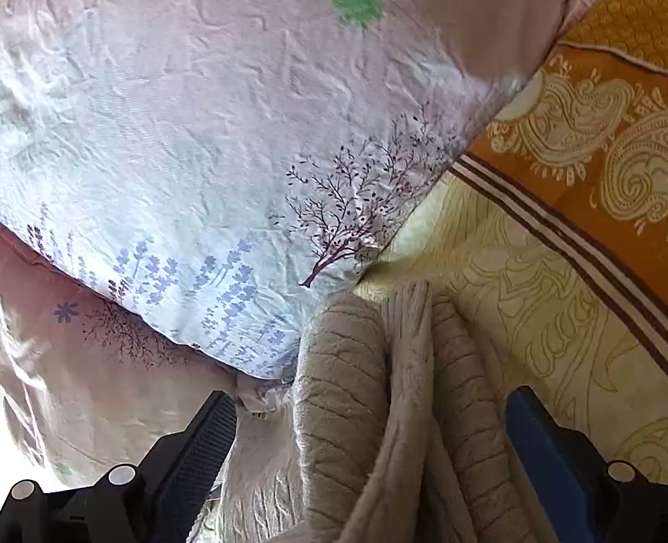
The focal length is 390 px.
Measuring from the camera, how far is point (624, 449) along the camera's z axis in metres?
0.089

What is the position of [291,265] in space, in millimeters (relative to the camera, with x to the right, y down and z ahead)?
(-26, -4, 242)

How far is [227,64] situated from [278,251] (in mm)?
113

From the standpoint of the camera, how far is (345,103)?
0.573 ft

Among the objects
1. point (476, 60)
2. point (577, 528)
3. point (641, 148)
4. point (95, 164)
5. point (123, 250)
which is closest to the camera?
point (577, 528)

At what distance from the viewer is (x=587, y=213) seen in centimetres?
13.6

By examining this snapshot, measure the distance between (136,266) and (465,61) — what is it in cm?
23.5

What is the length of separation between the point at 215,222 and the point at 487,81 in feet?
0.548

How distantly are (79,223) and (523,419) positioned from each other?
0.893 feet

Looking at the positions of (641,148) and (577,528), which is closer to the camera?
(577,528)

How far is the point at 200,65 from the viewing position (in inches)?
6.19

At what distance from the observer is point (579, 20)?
162 mm

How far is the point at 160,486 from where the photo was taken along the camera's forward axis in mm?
69

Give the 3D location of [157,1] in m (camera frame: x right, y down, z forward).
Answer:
(-0.086, -0.127, 0.138)

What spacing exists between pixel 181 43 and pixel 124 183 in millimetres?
87

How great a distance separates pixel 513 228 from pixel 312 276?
12.8 centimetres

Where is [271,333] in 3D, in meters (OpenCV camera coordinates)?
(-0.047, 0.045, 0.286)

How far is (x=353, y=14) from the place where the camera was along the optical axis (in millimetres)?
148

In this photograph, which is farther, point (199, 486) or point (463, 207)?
point (463, 207)

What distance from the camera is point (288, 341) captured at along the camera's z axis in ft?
0.952

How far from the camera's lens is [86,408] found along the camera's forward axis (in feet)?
1.007

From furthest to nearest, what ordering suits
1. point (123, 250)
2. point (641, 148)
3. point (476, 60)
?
point (123, 250), point (476, 60), point (641, 148)

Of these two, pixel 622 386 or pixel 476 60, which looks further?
pixel 476 60
